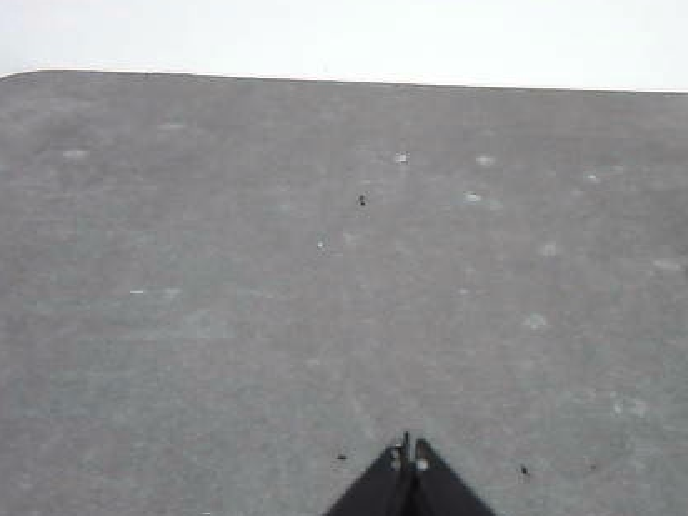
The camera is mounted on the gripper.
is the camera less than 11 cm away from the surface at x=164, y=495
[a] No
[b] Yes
[a] No
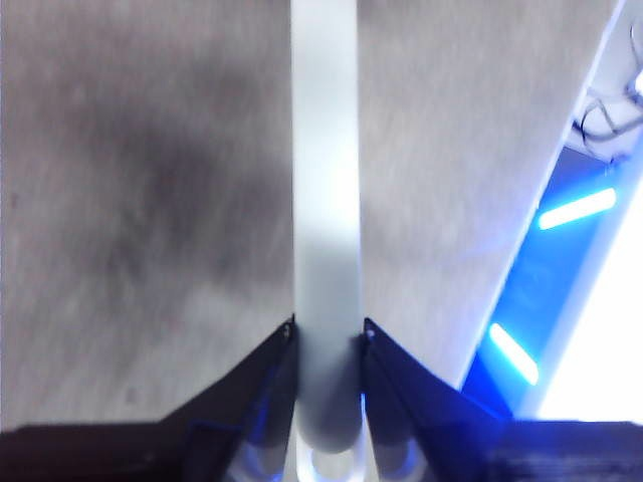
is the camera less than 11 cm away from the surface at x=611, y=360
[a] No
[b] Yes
[a] No
